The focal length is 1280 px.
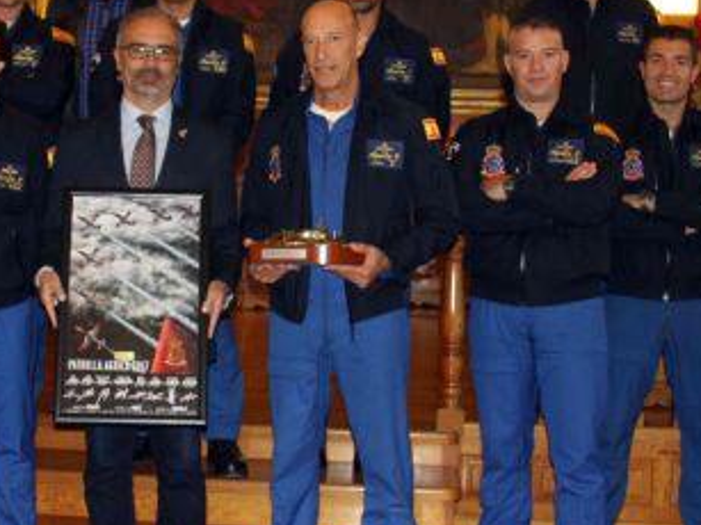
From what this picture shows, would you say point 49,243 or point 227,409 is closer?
point 49,243

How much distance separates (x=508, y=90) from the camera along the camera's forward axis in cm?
415

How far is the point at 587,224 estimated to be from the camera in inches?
151

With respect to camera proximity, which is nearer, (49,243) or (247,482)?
(49,243)

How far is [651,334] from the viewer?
4.29 metres

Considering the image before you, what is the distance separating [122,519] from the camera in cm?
383

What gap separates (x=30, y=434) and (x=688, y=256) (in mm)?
2189

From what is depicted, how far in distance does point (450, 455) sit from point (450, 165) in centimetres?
128

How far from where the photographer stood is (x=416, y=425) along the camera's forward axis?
5001 millimetres

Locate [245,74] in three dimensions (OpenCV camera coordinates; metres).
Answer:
(-0.36, -0.65, 4.43)

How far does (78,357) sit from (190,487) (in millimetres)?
541

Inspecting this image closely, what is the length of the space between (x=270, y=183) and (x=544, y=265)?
0.85 metres

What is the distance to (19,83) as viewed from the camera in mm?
4384

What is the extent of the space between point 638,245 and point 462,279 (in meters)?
1.02

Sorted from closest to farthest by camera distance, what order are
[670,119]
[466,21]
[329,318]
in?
1. [329,318]
2. [670,119]
3. [466,21]

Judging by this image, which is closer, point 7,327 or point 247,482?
point 7,327

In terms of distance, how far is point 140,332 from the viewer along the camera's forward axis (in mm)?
3569

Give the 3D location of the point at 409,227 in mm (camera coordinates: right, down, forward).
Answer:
(170, -103, 3749)

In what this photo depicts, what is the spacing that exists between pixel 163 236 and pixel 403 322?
730mm

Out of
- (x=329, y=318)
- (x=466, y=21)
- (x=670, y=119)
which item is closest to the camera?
(x=329, y=318)

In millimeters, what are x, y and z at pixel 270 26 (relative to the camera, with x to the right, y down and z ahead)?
(-663, -1962, 10611)

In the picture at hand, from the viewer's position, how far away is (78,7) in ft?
15.2

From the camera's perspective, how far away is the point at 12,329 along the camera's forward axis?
12.5ft
